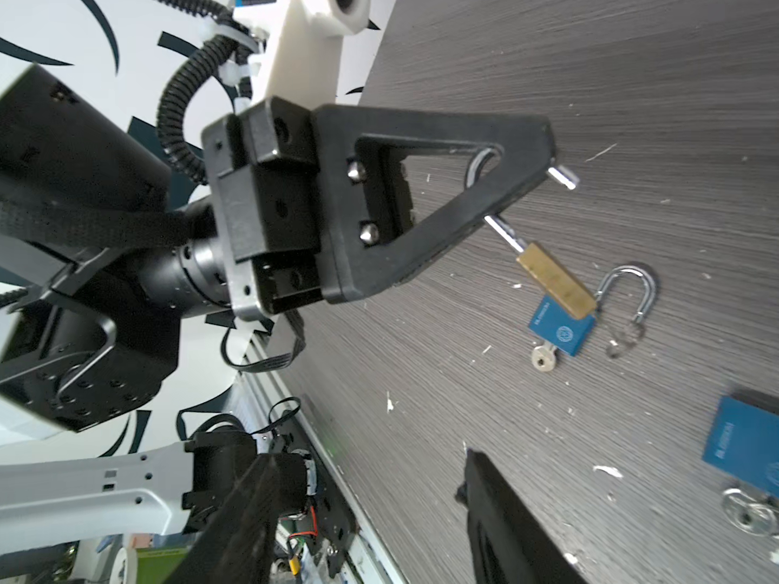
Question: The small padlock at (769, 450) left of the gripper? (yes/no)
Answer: no

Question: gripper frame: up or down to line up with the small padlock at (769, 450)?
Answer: You'd move down.

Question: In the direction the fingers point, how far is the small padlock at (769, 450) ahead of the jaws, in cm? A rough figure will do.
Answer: 5 cm or so.

